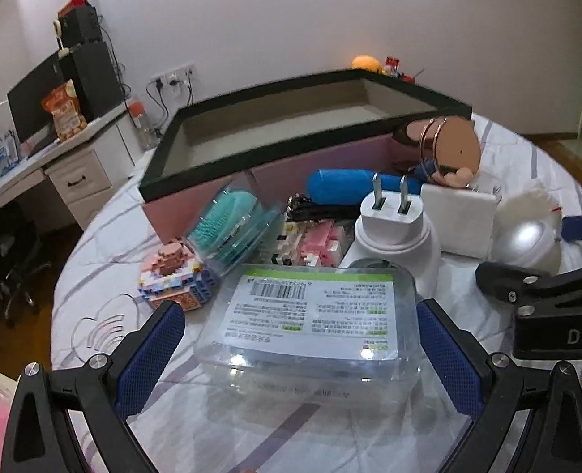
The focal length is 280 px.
The difference in camera distance, point (291, 69) minus point (194, 430), is 110.9 centimeters.
Comparing how far point (122, 88) and point (359, 261) are from the camera, the nearer is point (359, 261).
Measured from the camera, point (103, 31) is 85.5 centimeters away.
The distance between the camera and point (108, 226) comes out to 24.0 centimeters.
Straight-line distance, point (103, 31) to point (194, 430): 164.0 centimeters.
From the lens, point (423, 18) is about 103.4 centimeters away.
The distance of point (122, 88) from point (291, 69) is about 89.9 centimeters.
From point (359, 261) to point (108, 226) it is 24.9 centimeters.
